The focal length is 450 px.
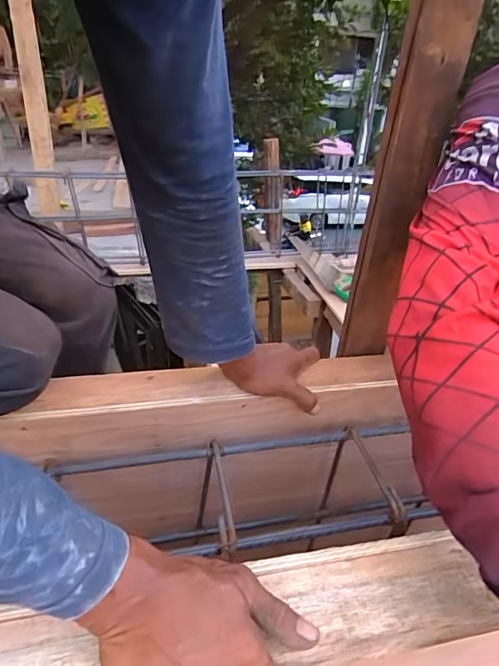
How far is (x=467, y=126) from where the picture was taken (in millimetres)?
414

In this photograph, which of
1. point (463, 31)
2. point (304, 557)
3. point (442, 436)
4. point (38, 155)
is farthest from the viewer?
point (38, 155)

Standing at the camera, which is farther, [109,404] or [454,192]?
[109,404]

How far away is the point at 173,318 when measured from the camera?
1.608 feet

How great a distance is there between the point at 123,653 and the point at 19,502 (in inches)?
4.45

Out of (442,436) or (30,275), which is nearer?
(442,436)

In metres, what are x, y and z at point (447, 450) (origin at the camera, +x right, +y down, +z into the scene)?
(0.137, 0.081, 0.305)

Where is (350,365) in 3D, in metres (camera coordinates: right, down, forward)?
(0.138, 0.044, 0.603)

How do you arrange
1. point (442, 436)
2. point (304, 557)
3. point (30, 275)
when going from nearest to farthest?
point (442, 436) → point (304, 557) → point (30, 275)

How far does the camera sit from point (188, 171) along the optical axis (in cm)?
37.1

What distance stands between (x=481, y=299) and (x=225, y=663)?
0.30 meters

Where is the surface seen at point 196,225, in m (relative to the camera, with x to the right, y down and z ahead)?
(-0.048, -0.098, 0.410)

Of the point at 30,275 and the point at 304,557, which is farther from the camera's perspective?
the point at 30,275

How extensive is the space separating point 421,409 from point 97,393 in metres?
0.36

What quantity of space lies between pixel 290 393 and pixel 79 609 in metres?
0.31

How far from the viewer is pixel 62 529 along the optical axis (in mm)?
266

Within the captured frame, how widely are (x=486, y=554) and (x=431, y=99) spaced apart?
0.44 metres

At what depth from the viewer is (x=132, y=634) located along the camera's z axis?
278 millimetres

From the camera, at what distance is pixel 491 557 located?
0.892ft

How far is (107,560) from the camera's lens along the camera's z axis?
27.7 cm

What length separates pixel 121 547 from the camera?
286mm

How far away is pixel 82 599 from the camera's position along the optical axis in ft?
0.89

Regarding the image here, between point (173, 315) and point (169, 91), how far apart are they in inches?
8.97
